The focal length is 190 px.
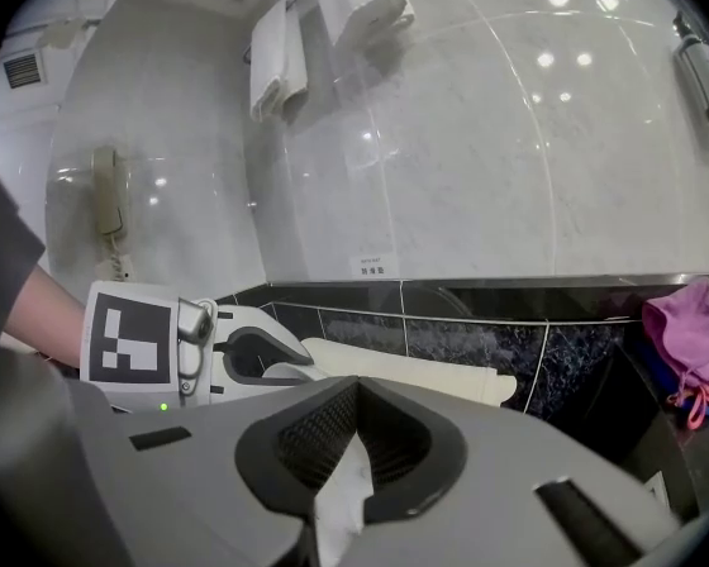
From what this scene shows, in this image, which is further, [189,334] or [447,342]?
[447,342]

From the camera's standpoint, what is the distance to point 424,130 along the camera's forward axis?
0.221 m

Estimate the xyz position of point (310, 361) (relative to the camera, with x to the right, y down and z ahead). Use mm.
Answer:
(-48, 85, 199)

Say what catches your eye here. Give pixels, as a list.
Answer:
- corded wall phone (108, 210)

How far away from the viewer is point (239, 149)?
0.484 metres

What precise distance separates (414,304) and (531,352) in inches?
7.93

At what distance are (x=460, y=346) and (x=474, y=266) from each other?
0.134 m

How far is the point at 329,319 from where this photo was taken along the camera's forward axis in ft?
1.489

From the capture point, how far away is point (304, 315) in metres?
0.512

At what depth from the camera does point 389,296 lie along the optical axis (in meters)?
0.338

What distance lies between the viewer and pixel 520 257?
0.201 meters

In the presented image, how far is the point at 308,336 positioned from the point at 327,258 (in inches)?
9.99

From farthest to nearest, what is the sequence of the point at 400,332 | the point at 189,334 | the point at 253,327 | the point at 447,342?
the point at 400,332 → the point at 447,342 → the point at 253,327 → the point at 189,334

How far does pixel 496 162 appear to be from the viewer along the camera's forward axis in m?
0.184

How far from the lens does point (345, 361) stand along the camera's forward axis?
14.34 inches

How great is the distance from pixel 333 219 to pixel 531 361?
16.56 inches

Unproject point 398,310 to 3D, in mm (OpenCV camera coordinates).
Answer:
(78, 49, 336)

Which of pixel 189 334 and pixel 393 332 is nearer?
pixel 189 334
